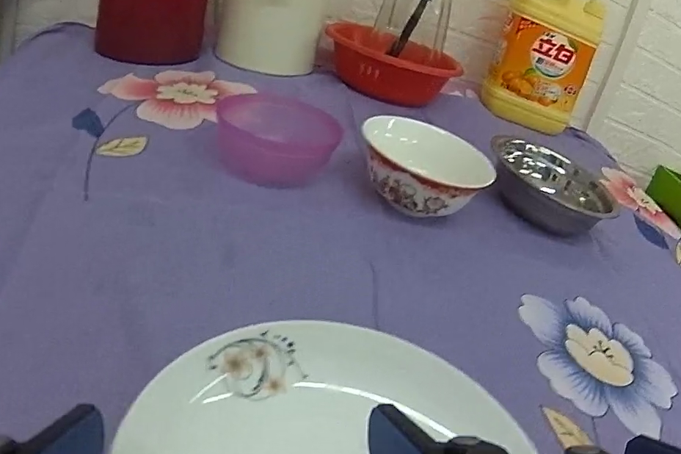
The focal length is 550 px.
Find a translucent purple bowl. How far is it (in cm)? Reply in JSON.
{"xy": [279, 158], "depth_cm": 38.6}
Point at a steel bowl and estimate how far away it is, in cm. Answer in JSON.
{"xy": [553, 178], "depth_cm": 49.5}
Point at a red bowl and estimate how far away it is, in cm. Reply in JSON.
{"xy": [410, 78], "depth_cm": 60.4}
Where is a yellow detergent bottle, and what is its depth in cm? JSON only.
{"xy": [536, 75], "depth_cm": 66.8}
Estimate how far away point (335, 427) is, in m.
0.226
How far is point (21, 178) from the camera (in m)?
0.357
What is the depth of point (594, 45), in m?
0.628
